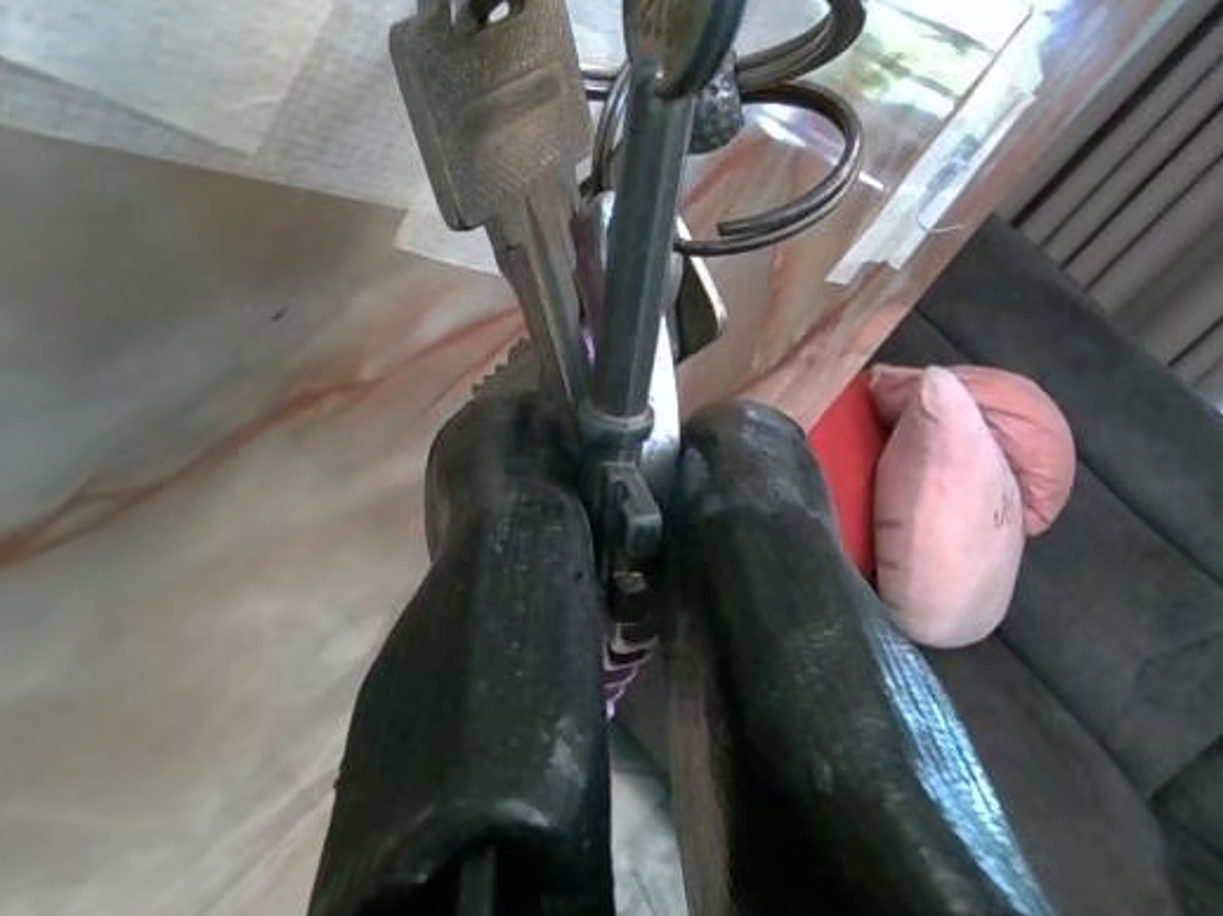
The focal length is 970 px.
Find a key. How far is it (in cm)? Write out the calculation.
Pixel: (489, 86)
Edge pixels: (473, 8), (571, 400)
Size in pixels = √((571 - 473)² + (400 - 8)²) = 404 px
True size ≈ 3.6 cm
Depth = focal length × true size / size in pixels = 970 × 3.6 / 404 = 8.6 cm
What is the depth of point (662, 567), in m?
0.086
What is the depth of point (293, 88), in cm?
10.7
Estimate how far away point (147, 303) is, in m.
0.113
